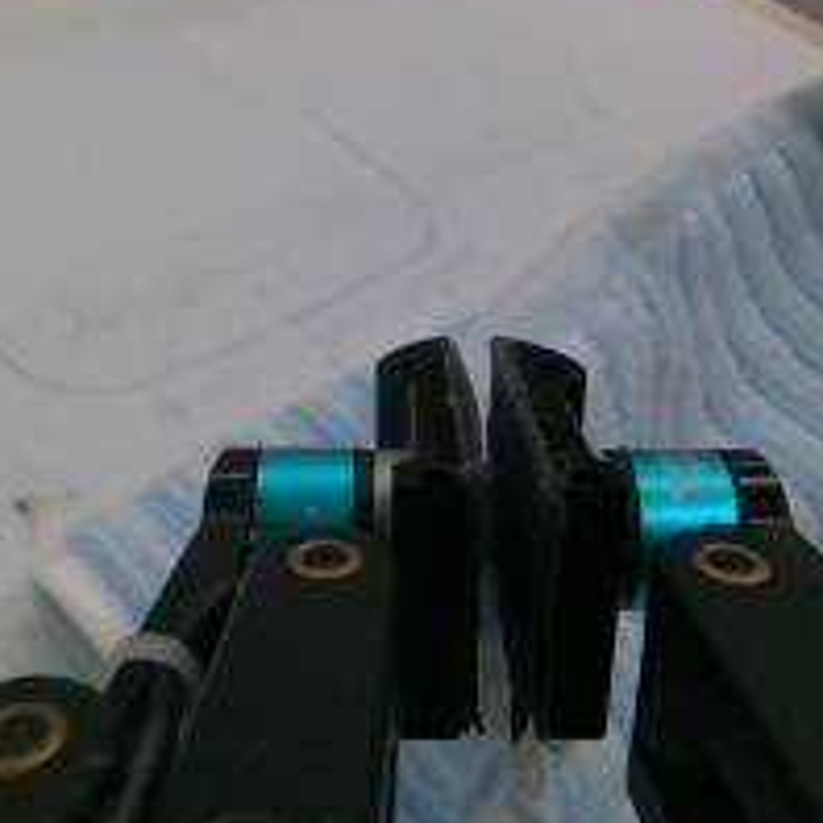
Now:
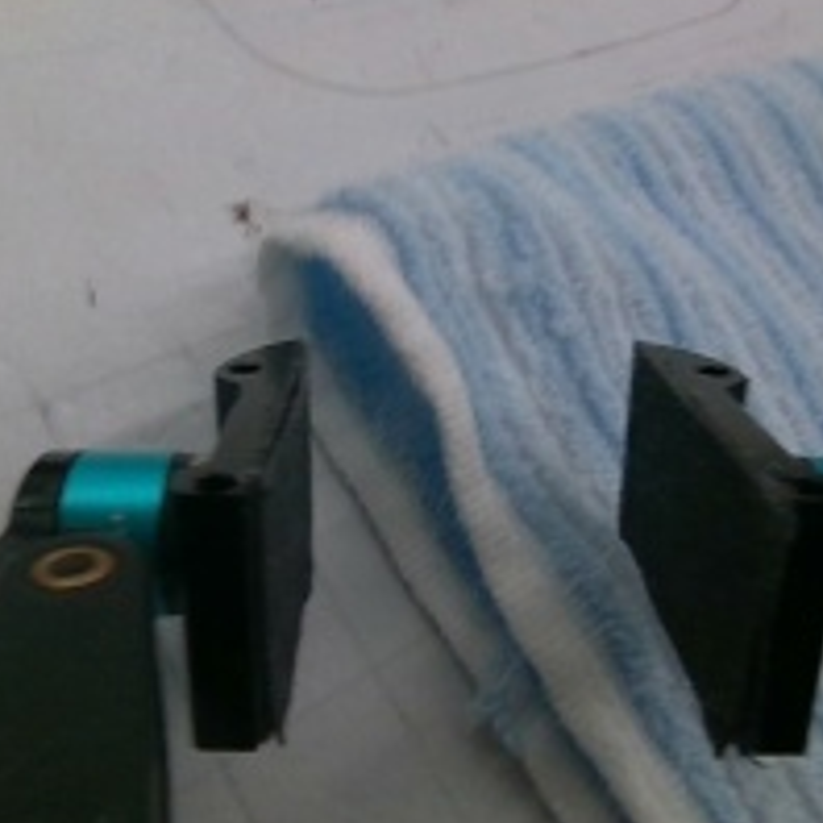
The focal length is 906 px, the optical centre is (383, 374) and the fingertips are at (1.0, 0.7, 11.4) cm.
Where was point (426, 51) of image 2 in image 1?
[167, 345]
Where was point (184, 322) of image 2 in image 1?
out of view
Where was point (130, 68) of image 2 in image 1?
out of view
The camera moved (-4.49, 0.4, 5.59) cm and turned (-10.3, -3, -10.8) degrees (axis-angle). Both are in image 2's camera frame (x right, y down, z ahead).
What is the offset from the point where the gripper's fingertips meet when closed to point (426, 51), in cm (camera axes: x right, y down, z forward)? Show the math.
Same point in image 1: (167, 345)
Lens distortion: small
With the camera's turn undone = (167, 345) rotated by (10.3, 3, 10.8) degrees = (236, 145)
Parallax in x = 236 − 426 = -190 px
Pixels from centre = 236 − 383 = -147 px
Depth = (focal length × move right − pixels from centre × move ahead) / parallax = (906 × (-4.49) − (-147) × 5.59) / (-190) = (-4067.94 − (-821.73)) / (-190) = -3246.21 / (-190) = 17.1 cm
Right of the camera = (x − centre x) × depth / focal length = (426 − 383) × 17.1 / 906 = 0.8 cm
Down from the camera = (y − centre y) × depth / focal length = (51 − 374) × 17.1 / 906 = -6.1 cm
Offset = (right, down, depth) − fingertips = (0.8, -6.1, 17.1) − (1.0, 0.7, 11.4) = (-0.2, -6.8, 5.7) cm
If I closed now, would that point be between the fingertips? no
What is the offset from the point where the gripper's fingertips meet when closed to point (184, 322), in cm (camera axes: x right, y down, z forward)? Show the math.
Same point in image 1: out of view, so can't triangulate
Depth ≈ 12.4 cm
Right of the camera = (x − centre x) × depth / focal length = (184 − 383) × 12.4 / 906 = -2.7 cm
Down from the camera = (y − centre y) × depth / focal length = (322 − 374) × 12.4 / 906 = -0.7 cm
Offset = (right, down, depth) − fingertips = (-2.7, -0.7, 12.4) − (1.0, 0.7, 11.4) = (-3.7, -1.4, 1.0) cm
If I closed now, would that point be between the fingertips? maybe
